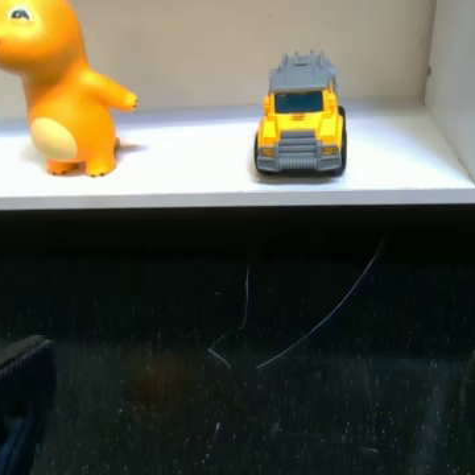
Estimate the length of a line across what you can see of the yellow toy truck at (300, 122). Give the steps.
Real size ≈ 8.2 cm
Opposite edges: (300, 54), (300, 172)
Size in pixels = 172 - 54 = 118 px
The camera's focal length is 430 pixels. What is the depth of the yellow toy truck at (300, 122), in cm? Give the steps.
Depth = focal length × real size / size in pixels = 430 × 8.2 / 118 = 29.9 cm
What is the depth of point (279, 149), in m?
0.283
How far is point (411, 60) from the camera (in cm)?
41.5
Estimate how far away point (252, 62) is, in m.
0.442
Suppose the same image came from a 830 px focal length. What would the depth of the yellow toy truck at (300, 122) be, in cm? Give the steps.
Depth = focal length × real size / size in pixels = 830 × 8.2 / 118 = 57.7 cm
